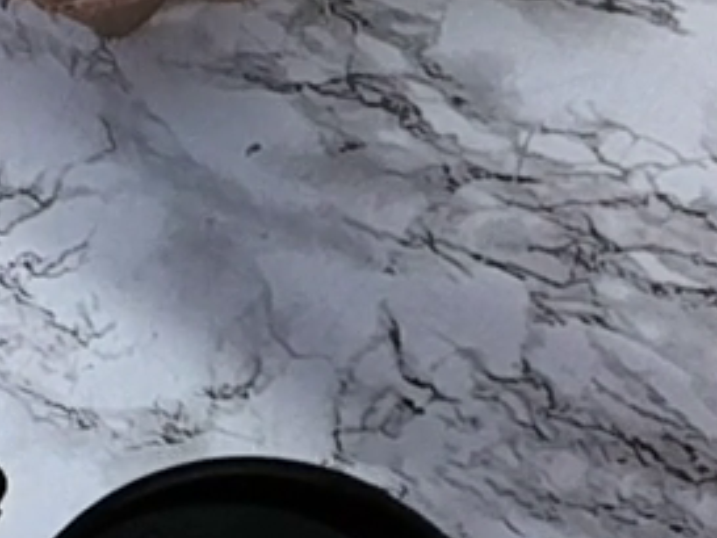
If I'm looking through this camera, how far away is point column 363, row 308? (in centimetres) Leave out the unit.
26.4
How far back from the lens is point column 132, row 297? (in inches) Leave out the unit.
11.1
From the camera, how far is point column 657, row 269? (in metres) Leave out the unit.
0.250
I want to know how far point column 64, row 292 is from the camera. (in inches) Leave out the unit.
11.3
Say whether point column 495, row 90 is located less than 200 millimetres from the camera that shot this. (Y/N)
N
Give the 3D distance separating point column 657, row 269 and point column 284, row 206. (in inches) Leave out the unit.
4.5
